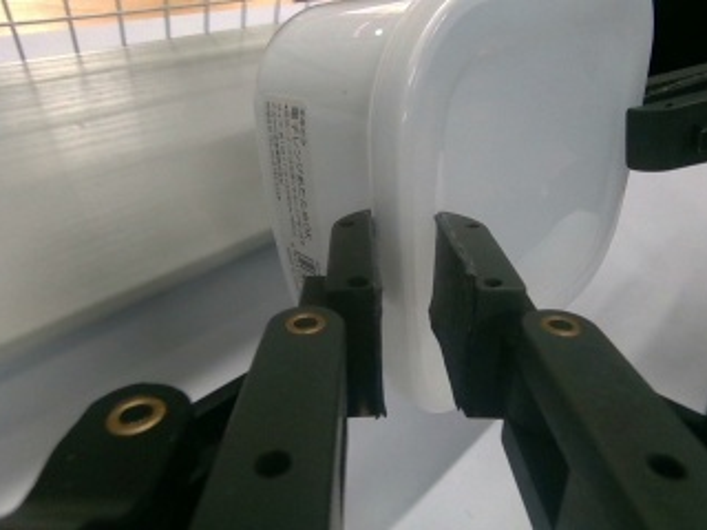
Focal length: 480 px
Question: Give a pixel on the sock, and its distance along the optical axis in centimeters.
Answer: I can't find the sock in this picture.

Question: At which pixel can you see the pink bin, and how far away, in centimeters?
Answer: This image doesn't seem to have a pink bin in it.

Question: Find the lid. Give the pixel, then the depth in centimeters.
Answer: [407, 332], 12.8 cm

